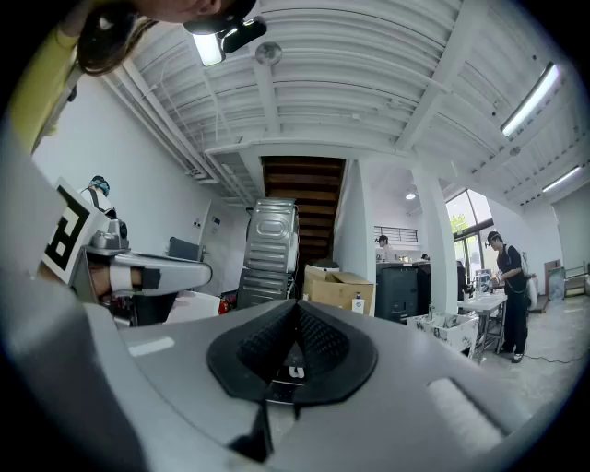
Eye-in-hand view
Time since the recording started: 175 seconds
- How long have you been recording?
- 175 seconds
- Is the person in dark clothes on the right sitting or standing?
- Standing
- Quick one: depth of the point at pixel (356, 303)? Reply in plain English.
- Roughly 0.94 m.
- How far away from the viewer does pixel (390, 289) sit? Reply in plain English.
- Depth: 1.28 m.
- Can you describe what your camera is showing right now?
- A fisheye view of a white-walled workshop, with a black gripper in front, a cardboard box and stairs behind it, and people working at the right.
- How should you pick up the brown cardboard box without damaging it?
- Support it from underneath and grip its sides gently so the cardboard doesn't crush.
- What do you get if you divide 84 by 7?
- Dividing 84 by 7 gives 12.
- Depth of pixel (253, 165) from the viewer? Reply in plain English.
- Close to 1.95 m.
